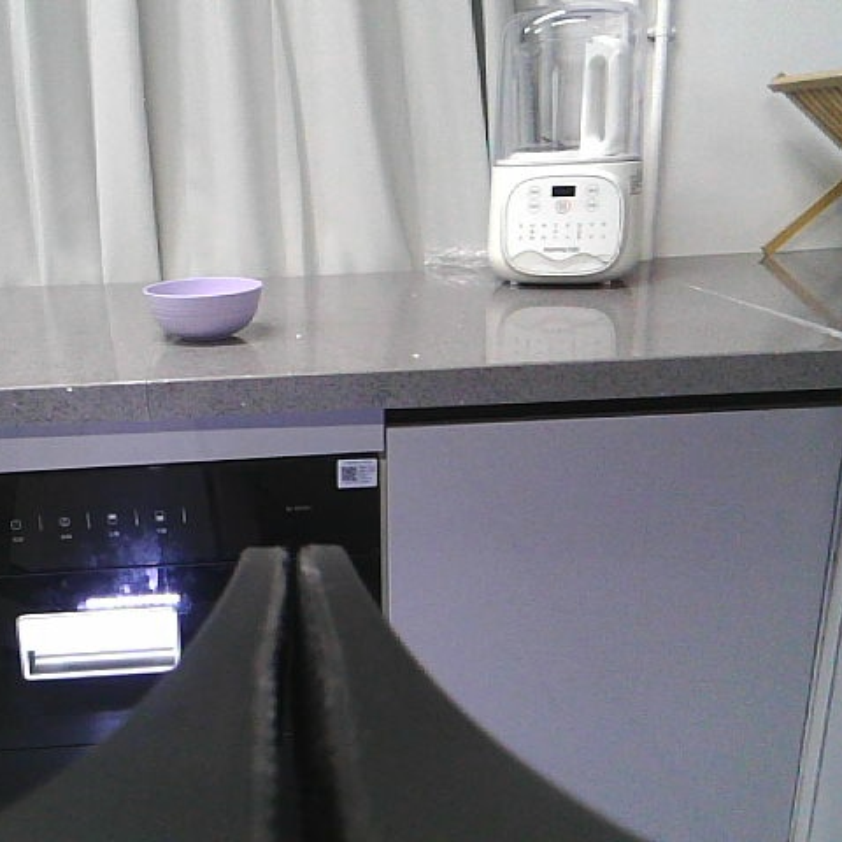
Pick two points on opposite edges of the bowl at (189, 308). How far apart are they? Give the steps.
Actual size ≈ 11.1 cm
Edges: (151, 308), (255, 308)
Apparent size = 255 - 151 = 104 px
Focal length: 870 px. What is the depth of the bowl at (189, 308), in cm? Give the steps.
Depth = focal length · actual size / apparent size = 870 · 11.1 / 104 = 92.9 cm
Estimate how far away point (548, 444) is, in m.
0.852
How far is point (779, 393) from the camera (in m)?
0.852
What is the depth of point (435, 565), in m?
0.889
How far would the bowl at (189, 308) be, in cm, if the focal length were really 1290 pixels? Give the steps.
Depth = focal length · actual size / apparent size = 1290 · 11.1 / 104 = 137.7 cm
